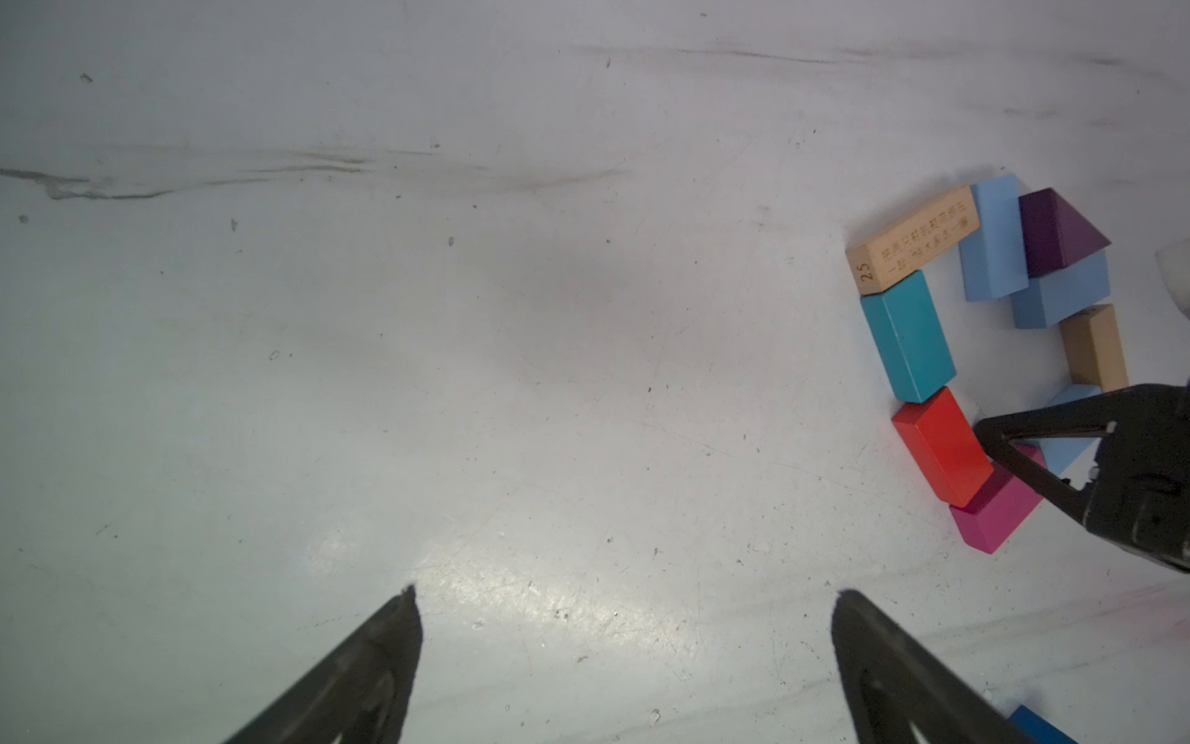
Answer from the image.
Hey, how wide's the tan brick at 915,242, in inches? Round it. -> ~1 inch.
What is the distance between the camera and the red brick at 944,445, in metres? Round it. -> ~0.22 metres.
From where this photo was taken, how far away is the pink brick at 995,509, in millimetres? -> ~236 millimetres.
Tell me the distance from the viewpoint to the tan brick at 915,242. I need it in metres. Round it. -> ~0.21 metres.
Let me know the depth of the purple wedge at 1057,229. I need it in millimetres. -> ~220 millimetres.
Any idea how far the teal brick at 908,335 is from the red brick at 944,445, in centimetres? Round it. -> ~6 centimetres.
